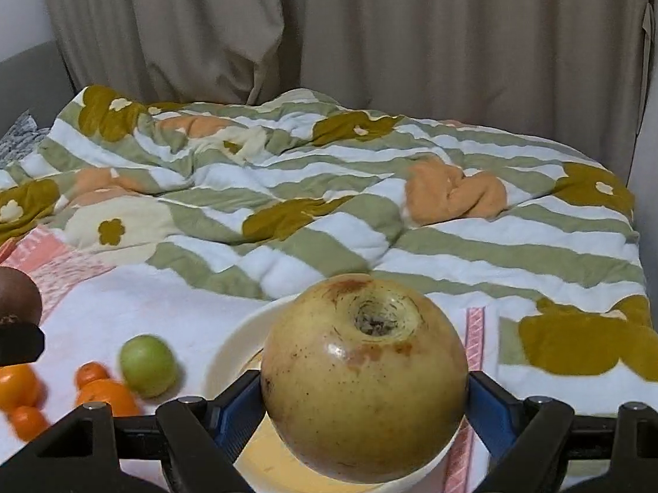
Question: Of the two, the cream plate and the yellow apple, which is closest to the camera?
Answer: the yellow apple

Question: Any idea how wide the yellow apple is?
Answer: approximately 2.3 inches

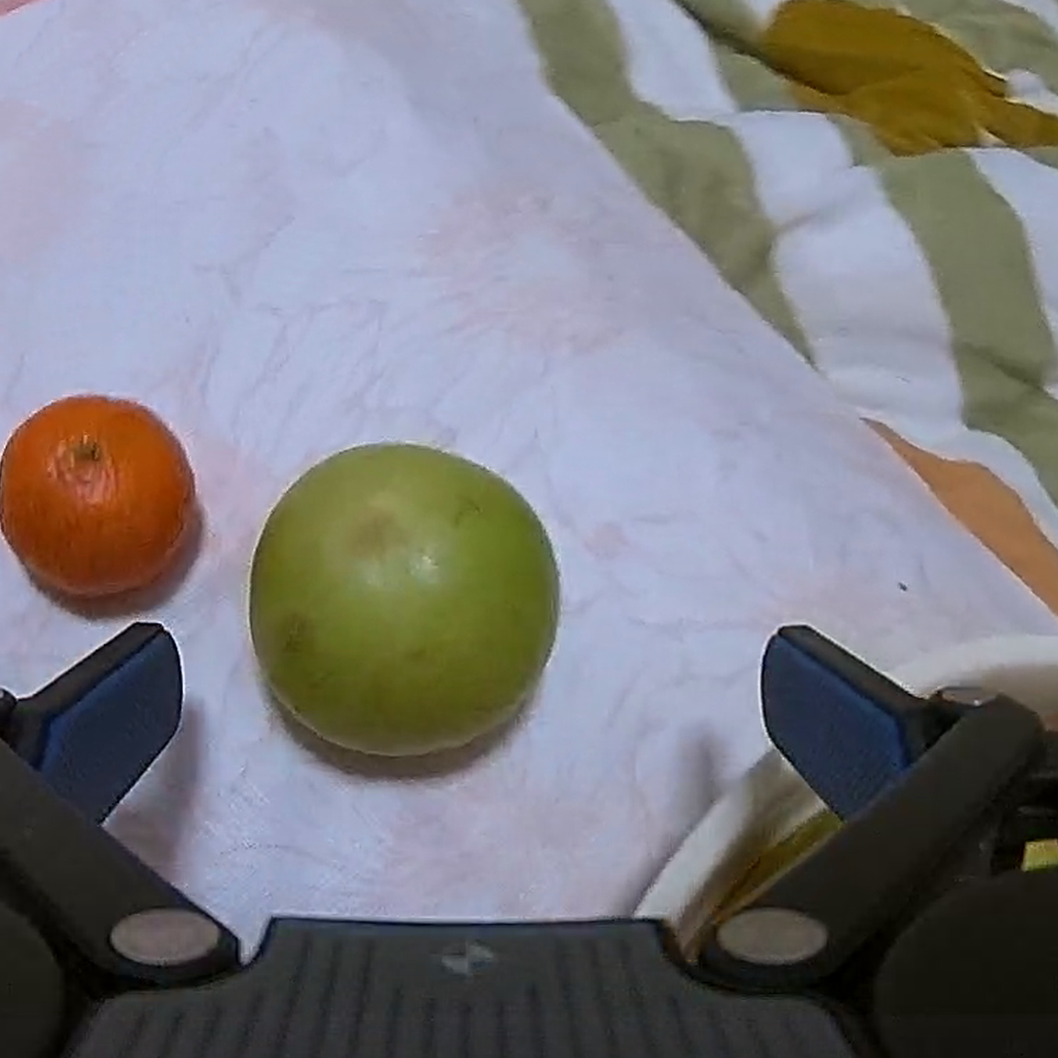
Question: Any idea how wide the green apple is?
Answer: approximately 2.0 inches

